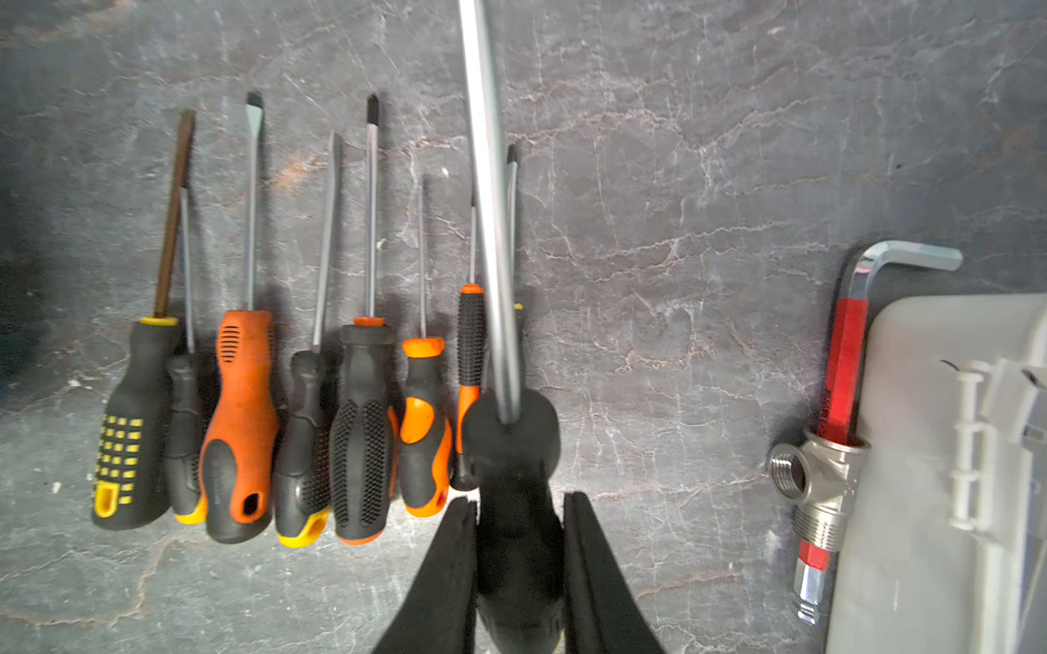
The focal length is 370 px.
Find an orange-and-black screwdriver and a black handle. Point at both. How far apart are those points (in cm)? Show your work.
Orange-and-black screwdriver: at (427, 425), depth ≈ 17.2 cm
Black handle: at (300, 473), depth ≈ 16.9 cm
Gap across the image ≈ 6.1 cm
Depth gap = 17.2 − 16.9 = 0.3 cm
Total distance = √(gap across the image² + depth gap²) = √(6.1² + 0.3²) = 6.1 cm
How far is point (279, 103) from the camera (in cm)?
18.4
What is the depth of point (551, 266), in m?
0.188
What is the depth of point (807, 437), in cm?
18.2
